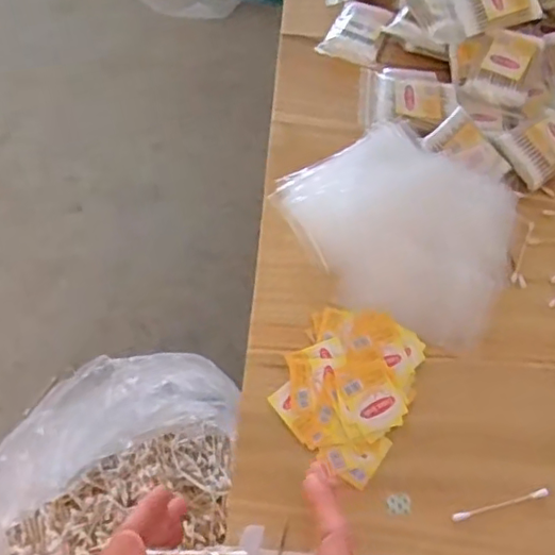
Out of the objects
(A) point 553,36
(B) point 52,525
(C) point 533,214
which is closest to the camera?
(C) point 533,214

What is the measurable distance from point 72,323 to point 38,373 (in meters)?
0.09

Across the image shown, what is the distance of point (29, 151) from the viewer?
115.6 cm

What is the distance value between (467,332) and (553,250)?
0.12m

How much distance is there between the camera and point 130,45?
1285 millimetres

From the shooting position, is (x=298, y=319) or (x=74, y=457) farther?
(x=74, y=457)

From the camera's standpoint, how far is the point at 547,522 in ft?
1.37

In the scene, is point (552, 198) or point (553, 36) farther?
point (553, 36)

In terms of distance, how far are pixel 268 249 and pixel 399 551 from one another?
0.25m

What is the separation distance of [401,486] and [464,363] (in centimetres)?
10.6

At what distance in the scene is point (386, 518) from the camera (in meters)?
0.42

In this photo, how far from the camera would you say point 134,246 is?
3.622 feet

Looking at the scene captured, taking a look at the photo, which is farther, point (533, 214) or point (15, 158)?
point (15, 158)

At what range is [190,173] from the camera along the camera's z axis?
3.851 ft

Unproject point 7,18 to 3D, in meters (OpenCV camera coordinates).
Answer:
(-0.582, -0.559, 1.379)

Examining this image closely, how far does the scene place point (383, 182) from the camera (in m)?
0.51

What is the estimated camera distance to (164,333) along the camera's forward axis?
105.6 cm

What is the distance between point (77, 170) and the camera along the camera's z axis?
3.749 ft

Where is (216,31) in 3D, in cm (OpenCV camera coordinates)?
(-12.7, -51.0, 131.5)

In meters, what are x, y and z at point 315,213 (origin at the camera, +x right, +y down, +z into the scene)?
(0.031, -0.052, 0.512)

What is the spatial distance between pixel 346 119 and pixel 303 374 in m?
0.25

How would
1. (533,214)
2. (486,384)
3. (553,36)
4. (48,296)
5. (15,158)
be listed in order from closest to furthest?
1. (486,384)
2. (533,214)
3. (553,36)
4. (48,296)
5. (15,158)

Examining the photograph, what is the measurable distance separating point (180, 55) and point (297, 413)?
1.02 meters
